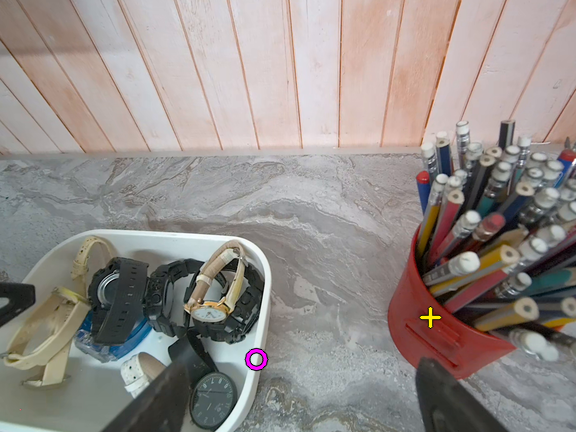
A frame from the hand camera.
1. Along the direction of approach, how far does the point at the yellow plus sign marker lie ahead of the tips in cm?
About 8 centimeters.
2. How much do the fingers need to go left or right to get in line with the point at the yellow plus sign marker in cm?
Right 8 centimeters.
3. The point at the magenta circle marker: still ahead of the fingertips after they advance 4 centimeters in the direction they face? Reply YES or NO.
YES.
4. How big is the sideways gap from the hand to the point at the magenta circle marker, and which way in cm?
Left 4 centimeters.
